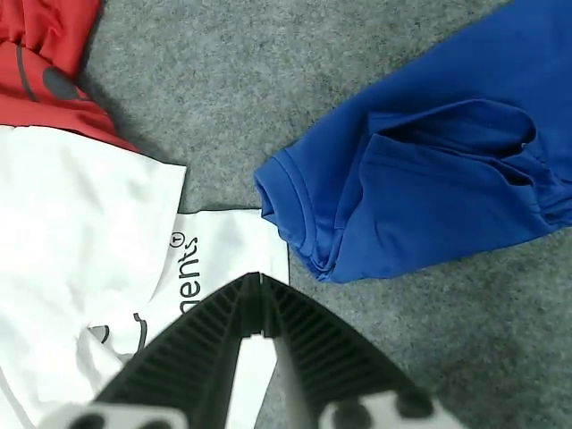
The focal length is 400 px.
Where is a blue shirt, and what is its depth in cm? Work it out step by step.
Pixel: (443, 164)
Edge pixels: (396, 72), (494, 248)
Apparent size = √((494 - 396)² + (248 - 72)²) = 201 px
Real size ≈ 12.5 cm
Distance = focal length × real size / apparent size = 400 × 12.5 / 201 = 24.9 cm
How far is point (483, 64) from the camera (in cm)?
25.2
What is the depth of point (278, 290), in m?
0.122
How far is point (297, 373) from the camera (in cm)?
8.6
